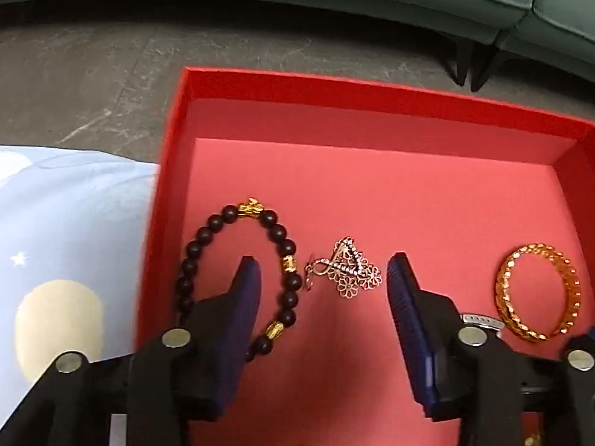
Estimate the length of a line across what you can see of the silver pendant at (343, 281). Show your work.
True size ≈ 2.2 cm
Edge pixels: (326, 257), (355, 296)
Size in the image = sqrt((355 - 326)^2 + (296 - 257)^2) = 49 px
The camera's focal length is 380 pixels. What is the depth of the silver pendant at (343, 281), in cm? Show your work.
Depth = focal length * true size / size in the image = 380 * 2.2 / 49 = 17.1 cm
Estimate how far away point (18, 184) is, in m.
0.15
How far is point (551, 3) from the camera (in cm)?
56.8
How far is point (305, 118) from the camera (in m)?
0.18
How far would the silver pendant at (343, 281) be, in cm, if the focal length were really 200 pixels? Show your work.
Depth = focal length * true size / size in the image = 200 * 2.2 / 49 = 9.0 cm
